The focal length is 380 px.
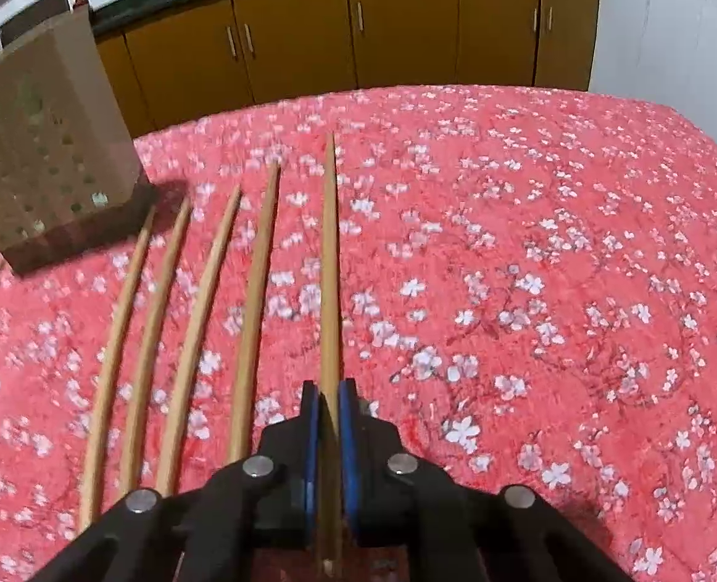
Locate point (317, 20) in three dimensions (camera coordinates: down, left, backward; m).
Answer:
(-0.913, 0.118, -1.036)

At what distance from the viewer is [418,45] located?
3.871 ft

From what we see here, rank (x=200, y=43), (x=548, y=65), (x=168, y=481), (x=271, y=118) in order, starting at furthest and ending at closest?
1. (x=548, y=65)
2. (x=200, y=43)
3. (x=271, y=118)
4. (x=168, y=481)

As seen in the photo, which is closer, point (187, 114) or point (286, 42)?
point (286, 42)

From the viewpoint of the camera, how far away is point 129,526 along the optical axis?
49 millimetres

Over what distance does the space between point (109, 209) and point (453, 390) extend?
21.5cm

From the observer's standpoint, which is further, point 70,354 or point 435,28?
point 435,28

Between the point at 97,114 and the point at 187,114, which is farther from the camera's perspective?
the point at 187,114

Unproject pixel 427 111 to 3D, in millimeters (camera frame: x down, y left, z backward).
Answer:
(-152, -61, -293)

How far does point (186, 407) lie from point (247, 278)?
69mm

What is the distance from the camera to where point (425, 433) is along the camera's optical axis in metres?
0.124

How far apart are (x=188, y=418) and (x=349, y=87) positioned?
1.384m

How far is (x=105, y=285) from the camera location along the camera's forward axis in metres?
0.179

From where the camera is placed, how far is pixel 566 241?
7.15 inches

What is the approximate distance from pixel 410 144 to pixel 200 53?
1.166 meters

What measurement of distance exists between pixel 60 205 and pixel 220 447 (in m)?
0.181

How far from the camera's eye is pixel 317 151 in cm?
25.2

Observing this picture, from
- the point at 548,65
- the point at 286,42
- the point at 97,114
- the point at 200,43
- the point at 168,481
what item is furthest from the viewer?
the point at 548,65

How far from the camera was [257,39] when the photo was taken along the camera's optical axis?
103.5 centimetres

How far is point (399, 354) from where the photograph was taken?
0.475 ft

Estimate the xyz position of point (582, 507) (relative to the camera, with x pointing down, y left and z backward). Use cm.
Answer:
(7.3, -7.9, -9.8)

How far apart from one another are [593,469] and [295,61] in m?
1.370

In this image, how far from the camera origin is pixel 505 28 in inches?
45.81
